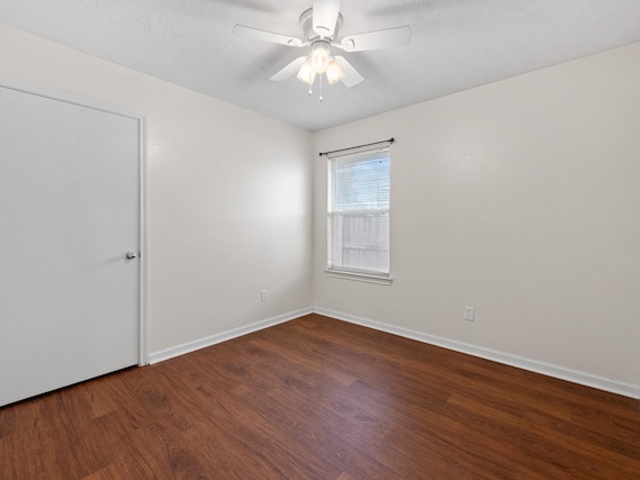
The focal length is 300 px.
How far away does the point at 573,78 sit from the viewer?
2.40 metres

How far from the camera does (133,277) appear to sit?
2.44 meters

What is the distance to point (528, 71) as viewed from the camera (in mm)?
2547

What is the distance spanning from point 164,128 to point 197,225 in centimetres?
90

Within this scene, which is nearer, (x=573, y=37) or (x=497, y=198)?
(x=573, y=37)

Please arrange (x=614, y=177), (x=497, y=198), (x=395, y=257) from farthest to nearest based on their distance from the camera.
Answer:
(x=395, y=257)
(x=497, y=198)
(x=614, y=177)

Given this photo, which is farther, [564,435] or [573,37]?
[573,37]

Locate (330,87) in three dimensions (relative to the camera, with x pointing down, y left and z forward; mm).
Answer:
(-1388, -84, 2762)

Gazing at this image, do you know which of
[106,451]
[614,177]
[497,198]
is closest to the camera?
[106,451]

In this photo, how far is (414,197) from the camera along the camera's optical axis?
322 cm

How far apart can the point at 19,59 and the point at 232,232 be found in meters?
1.98

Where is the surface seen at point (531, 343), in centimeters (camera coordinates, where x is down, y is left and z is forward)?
(85, -173, 259)

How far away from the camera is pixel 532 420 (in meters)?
1.91

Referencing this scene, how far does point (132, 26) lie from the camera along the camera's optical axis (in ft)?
6.19

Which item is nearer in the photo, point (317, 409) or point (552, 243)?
point (317, 409)

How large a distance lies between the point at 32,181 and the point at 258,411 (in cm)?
213

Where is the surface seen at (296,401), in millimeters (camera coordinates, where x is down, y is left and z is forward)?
(1098, 165, 2051)

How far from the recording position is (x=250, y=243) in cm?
334

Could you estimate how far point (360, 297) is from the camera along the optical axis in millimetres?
3667

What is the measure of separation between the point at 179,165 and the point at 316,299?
240 centimetres

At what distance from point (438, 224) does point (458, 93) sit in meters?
1.23

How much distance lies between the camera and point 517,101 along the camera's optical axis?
8.58ft

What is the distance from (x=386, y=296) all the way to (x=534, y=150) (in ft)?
6.26
